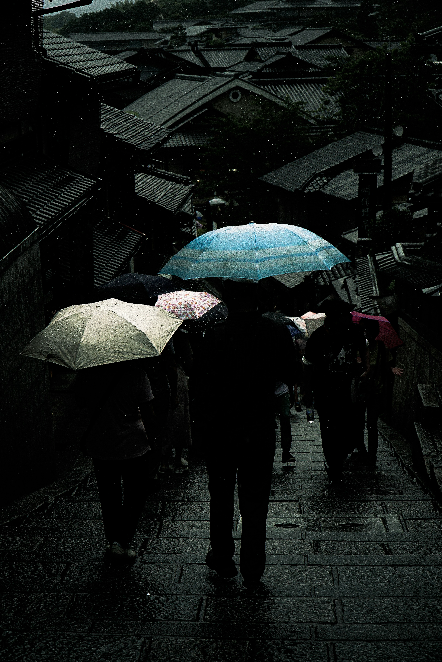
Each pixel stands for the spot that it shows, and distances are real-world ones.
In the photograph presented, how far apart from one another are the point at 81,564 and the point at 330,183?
2354 cm

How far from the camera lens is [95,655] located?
304 centimetres

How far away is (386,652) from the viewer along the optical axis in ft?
9.88

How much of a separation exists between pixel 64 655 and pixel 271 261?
10.1ft

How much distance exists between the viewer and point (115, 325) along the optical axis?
4.48 m

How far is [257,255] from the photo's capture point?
5105 millimetres

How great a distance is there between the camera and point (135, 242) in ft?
51.9

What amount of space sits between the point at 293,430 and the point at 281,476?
162 inches

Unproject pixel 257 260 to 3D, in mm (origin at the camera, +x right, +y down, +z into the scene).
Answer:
(280, -541, 5070)

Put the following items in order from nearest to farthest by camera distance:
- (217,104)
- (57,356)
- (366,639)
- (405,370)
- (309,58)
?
(366,639)
(57,356)
(405,370)
(217,104)
(309,58)

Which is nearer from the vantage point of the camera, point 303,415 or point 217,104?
point 303,415

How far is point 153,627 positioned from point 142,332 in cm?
188

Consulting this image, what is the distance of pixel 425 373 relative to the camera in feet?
33.7

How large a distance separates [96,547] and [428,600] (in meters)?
2.25

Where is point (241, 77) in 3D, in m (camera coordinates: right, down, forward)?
(1.30, -16.32, 42.88)

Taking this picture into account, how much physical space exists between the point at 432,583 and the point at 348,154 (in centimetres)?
2493

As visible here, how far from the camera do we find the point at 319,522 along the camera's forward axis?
5.65 meters

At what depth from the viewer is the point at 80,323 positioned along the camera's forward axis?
451 centimetres

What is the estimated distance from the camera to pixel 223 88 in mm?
38812

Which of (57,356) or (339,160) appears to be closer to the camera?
(57,356)

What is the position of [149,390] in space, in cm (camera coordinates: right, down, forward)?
(-49, 41, 453)

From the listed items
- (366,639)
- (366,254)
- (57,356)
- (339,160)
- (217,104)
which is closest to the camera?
(366,639)

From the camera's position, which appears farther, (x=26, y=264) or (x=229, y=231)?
(x=26, y=264)
